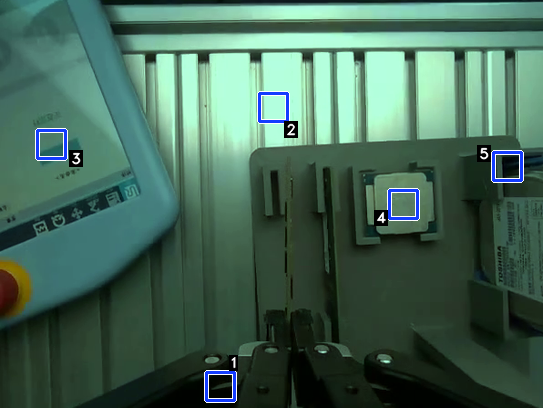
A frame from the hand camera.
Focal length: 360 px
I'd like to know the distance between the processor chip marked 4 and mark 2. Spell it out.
twelve centimetres
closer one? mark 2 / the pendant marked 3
the pendant marked 3
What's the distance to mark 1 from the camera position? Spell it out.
nine centimetres
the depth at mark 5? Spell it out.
twenty-four centimetres
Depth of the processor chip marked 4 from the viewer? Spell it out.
twenty-six centimetres
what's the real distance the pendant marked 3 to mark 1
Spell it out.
twenty-one centimetres
